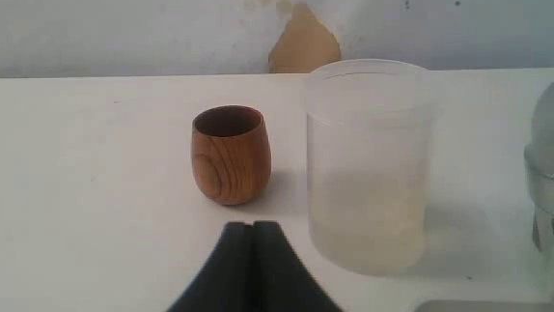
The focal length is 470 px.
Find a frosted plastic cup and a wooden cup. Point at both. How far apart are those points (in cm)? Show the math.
Frosted plastic cup: at (370, 164), depth ~ 32.2 cm
Wooden cup: at (231, 156), depth ~ 40.4 cm
Offset across the image ~ 9.6 cm
Depth offset = 40.4 - 32.2 = 8.2 cm
Distance = sqrt(offset across the image**2 + depth offset**2) = sqrt(9.6**2 + 8.2**2) = 12.6 cm
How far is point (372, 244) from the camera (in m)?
0.357
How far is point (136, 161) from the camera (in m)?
0.521
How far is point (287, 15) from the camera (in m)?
0.684
